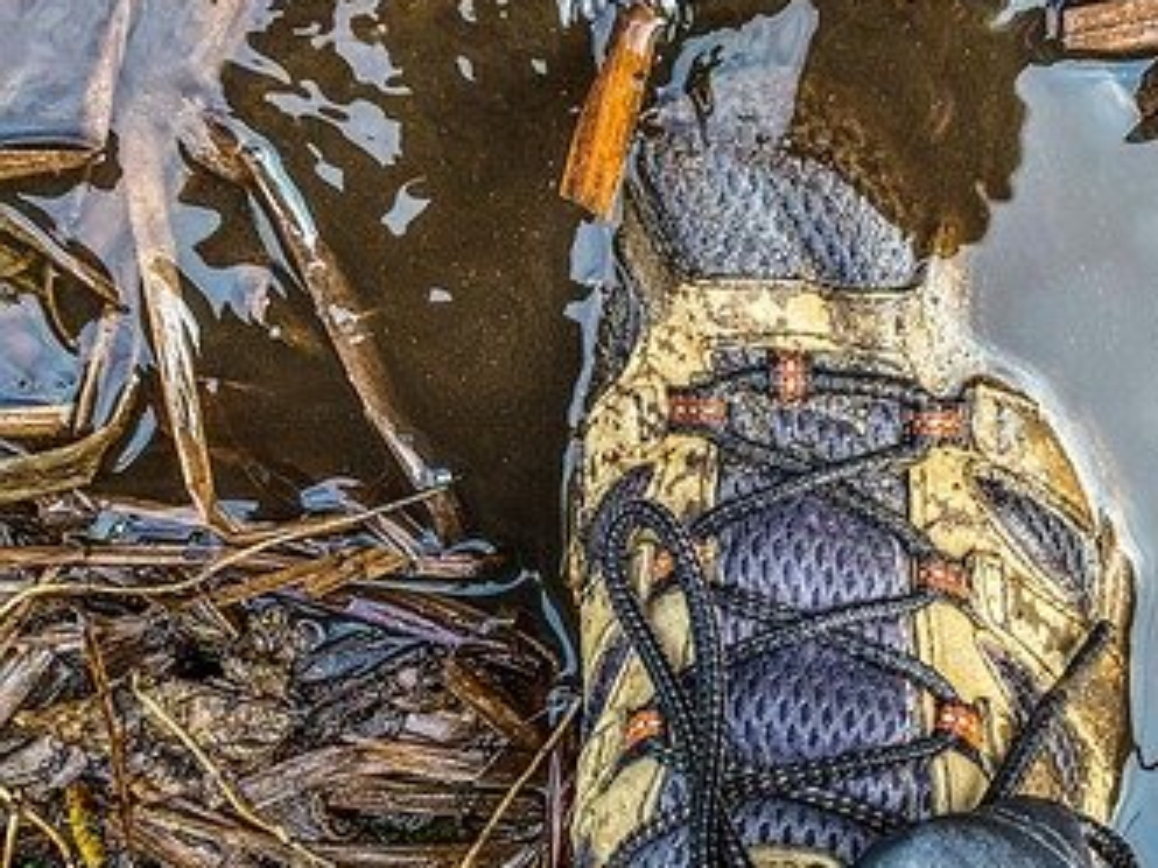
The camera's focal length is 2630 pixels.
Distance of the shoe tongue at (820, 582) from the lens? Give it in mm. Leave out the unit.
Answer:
534
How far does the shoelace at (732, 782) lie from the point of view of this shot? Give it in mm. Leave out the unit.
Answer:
500
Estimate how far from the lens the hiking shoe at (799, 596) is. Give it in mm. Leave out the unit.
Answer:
532
